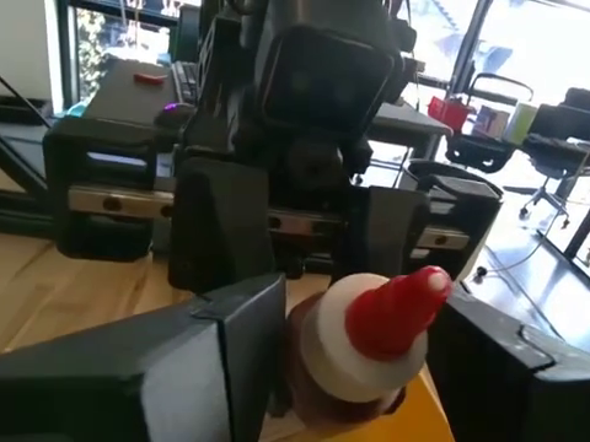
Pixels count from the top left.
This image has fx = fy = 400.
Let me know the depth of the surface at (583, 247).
The surface at (583, 247) sits about 2939 mm away.

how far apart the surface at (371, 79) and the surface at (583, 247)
It comes to 3568 mm.

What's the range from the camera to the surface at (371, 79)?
It's about 150 mm away.

